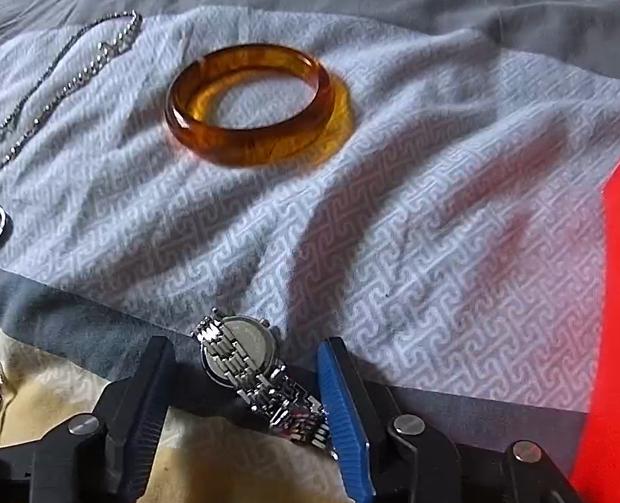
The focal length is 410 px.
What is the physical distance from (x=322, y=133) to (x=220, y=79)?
0.061m

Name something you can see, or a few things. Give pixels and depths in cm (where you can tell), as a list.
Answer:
- silver metal watch (240, 355): 11.2 cm
- silver chain (25, 129)
- amber bangle (237, 149)

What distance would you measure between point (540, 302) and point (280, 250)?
0.090 metres

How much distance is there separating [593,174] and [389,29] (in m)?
0.126

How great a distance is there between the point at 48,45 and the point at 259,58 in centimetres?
17.1

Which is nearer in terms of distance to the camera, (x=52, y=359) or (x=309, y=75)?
(x=52, y=359)

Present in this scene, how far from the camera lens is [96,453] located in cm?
6.7

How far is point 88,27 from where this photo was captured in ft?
0.729

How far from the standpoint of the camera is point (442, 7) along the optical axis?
20.4cm

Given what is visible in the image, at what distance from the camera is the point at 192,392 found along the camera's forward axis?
0.364ft

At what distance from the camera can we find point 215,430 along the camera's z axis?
0.105m

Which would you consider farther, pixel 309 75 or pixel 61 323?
pixel 309 75

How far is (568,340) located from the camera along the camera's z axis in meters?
0.113

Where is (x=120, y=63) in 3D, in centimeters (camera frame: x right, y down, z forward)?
(-10.3, -10.6, 19.2)

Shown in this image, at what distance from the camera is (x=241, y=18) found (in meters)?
0.202

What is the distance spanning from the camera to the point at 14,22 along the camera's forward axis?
26.0 cm

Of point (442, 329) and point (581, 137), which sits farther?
point (581, 137)

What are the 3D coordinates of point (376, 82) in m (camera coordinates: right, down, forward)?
(0.032, -0.075, 0.171)
